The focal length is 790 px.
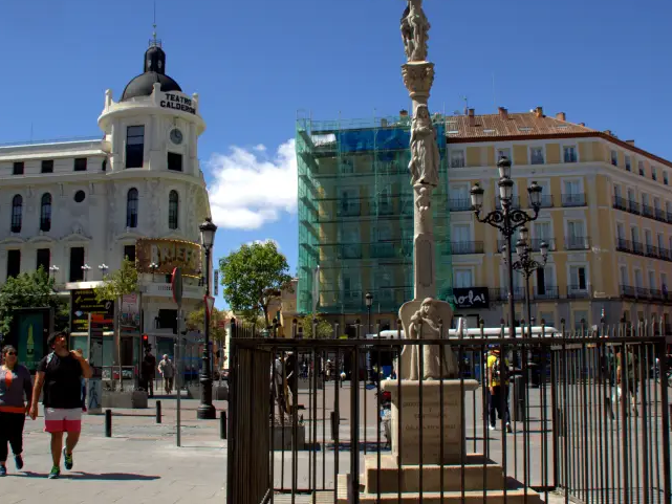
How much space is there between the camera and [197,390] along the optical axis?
90.7 ft

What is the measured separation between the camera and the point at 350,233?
51601 mm

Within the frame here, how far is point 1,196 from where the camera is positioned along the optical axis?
175ft

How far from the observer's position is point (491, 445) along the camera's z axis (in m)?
13.5

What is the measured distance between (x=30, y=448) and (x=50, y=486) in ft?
13.0

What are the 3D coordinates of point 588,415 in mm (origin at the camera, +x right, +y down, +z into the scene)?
(2205, 1426, 6853)

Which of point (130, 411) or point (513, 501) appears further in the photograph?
point (130, 411)

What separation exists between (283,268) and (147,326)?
543 inches

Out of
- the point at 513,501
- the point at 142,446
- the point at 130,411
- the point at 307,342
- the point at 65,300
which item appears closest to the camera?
the point at 307,342

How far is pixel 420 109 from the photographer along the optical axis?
346 inches

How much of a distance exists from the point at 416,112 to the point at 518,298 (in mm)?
46803

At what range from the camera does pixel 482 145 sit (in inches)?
2161

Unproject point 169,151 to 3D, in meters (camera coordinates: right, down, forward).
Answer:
(-10.90, -6.59, 51.47)

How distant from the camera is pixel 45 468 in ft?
34.2

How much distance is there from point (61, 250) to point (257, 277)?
14093 millimetres

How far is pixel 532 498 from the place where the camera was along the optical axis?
22.5ft

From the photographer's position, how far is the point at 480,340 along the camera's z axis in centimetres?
569

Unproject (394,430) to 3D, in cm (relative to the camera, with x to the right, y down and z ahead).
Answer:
(59, 178, 790)

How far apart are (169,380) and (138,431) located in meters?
16.1

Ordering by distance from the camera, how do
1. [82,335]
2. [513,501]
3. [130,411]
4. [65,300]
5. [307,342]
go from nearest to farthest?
[307,342], [513,501], [130,411], [82,335], [65,300]

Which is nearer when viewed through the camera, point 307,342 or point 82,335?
point 307,342

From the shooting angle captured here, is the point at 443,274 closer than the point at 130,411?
No

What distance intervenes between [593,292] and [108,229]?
32.4 m
